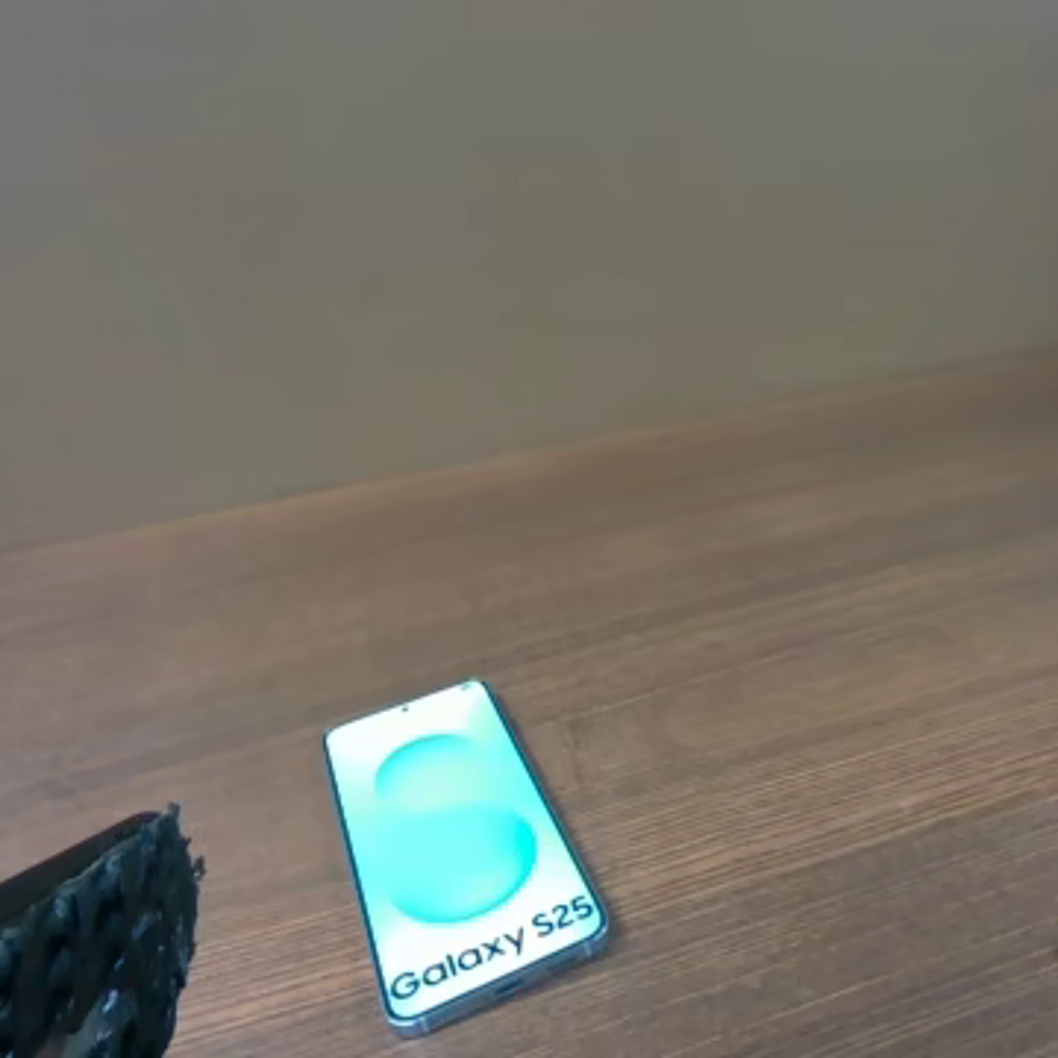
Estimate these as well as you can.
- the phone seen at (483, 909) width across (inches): 2.7
